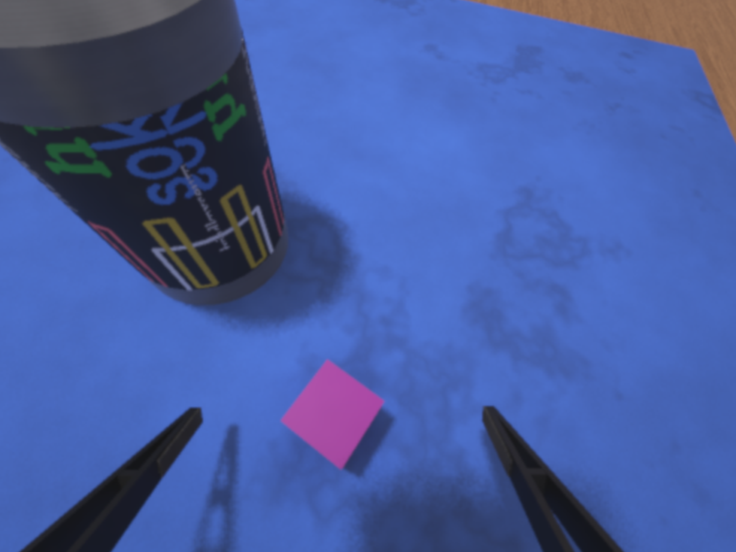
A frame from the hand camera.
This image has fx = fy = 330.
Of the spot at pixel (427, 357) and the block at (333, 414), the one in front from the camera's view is the block at (333, 414).
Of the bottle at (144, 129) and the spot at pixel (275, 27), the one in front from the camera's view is the bottle at (144, 129).
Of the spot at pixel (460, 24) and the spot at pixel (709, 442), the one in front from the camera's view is the spot at pixel (709, 442).
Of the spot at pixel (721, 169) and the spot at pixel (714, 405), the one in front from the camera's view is the spot at pixel (714, 405).
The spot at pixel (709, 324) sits 15.4 cm from the camera.
